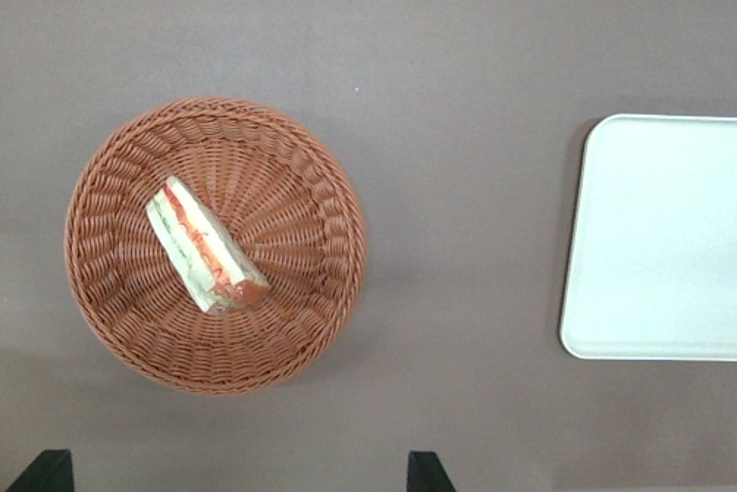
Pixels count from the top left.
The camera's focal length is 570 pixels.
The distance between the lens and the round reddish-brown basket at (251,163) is 574 millimeters.
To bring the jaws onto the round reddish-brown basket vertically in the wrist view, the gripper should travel 97 millimeters up.
